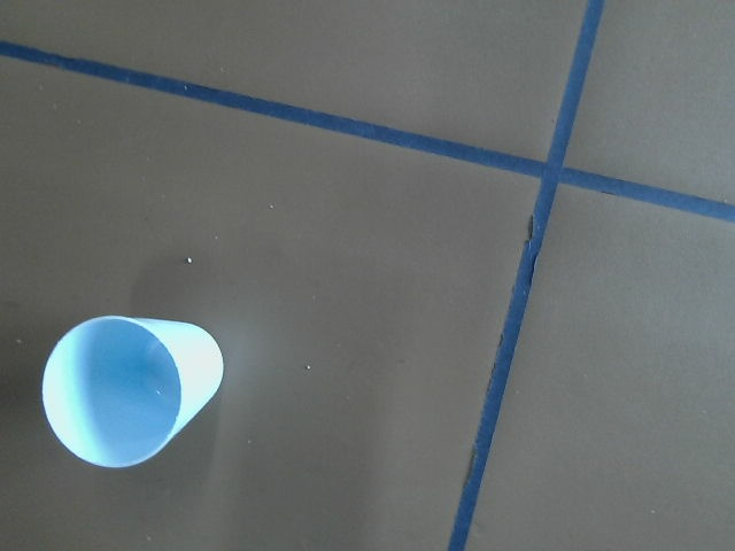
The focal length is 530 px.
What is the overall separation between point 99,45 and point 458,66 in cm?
24.3

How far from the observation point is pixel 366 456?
0.341m

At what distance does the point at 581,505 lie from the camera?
1.075ft

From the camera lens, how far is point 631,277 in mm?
326

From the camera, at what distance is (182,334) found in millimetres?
301

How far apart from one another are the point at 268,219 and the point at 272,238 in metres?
0.012

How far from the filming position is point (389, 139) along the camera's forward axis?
34.1 centimetres

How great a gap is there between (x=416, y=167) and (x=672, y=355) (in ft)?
0.640

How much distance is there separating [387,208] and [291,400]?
139mm

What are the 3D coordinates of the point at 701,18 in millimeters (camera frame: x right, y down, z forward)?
(203, -156, 322)

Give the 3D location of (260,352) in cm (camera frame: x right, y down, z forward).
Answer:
(-7.1, 5.2, 34.8)

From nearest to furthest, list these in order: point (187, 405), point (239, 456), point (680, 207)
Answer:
point (187, 405), point (680, 207), point (239, 456)

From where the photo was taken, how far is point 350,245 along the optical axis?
34.3 cm

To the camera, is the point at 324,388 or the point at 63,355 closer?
the point at 63,355

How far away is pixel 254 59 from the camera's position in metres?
0.350

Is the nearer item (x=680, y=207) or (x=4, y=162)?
(x=680, y=207)

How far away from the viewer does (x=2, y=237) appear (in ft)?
1.204

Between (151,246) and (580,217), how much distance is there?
0.916 feet

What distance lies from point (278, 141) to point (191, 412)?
17.7 centimetres

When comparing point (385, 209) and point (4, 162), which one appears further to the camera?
point (4, 162)

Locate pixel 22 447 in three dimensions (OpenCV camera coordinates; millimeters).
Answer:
(-239, 120, 364)

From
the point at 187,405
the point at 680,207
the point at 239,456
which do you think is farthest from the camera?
the point at 239,456

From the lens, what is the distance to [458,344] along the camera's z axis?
13.22 inches
